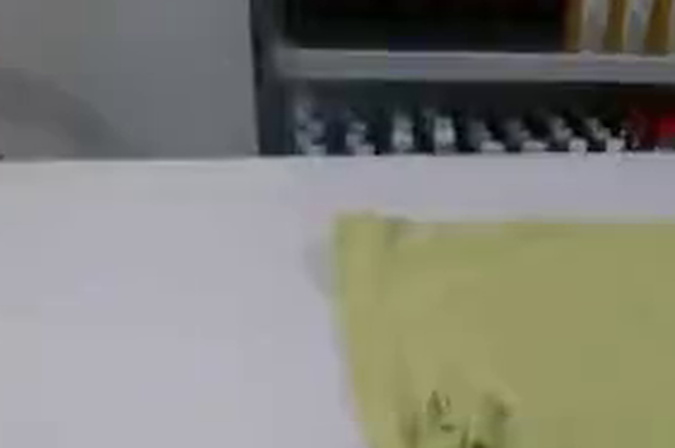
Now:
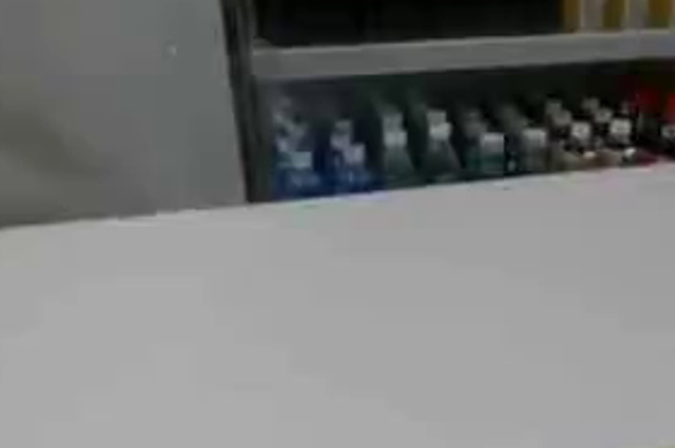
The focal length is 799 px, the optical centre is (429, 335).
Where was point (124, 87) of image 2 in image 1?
[162, 81]
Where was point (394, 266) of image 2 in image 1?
[336, 205]
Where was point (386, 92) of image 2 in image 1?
[399, 100]
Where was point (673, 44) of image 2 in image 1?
[671, 71]
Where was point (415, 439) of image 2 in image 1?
[314, 310]
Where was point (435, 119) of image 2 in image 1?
[442, 125]
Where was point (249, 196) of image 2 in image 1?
hidden
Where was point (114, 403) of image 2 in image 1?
[96, 274]
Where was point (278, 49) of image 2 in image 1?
[302, 49]
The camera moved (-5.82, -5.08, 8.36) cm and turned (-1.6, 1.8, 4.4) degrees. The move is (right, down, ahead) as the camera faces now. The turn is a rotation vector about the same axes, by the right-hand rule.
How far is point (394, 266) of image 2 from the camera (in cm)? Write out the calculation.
In image 1: (336, 205)
Lens distortion: small
Without the rotation = (336, 205) rotated by (1.6, -1.8, -4.4) degrees = (299, 190)
Disparity in x = 299 - 394 = -95 px
Pixels from centre = 299 - 429 = -130 px
Depth = (focal length * move right - pixels from centre * move ahead) / disparity = (799 * (-5.82) - (-130) * 8.36) / (-95) = (-4650.18 - (-1086.8)) / (-95) = -3563.38 / (-95) = 37.5 cm
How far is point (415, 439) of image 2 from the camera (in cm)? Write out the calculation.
In image 1: (314, 310)
Lens distortion: small
Without the rotation = (314, 310) rotated by (1.6, -1.8, -4.4) degrees = (286, 297)
Disparity in y = 297 - 439 = -142 px
Pixels from centre = 297 - 335 = -38 px
Depth = (focal length * move down - pixels from centre * move ahead) / disparity = (799 * (-5.08) - (-38) * 8.36) / (-142) = (-4058.92 - (-317.68)) / (-142) = -3741.24 / (-142) = 26.3 cm
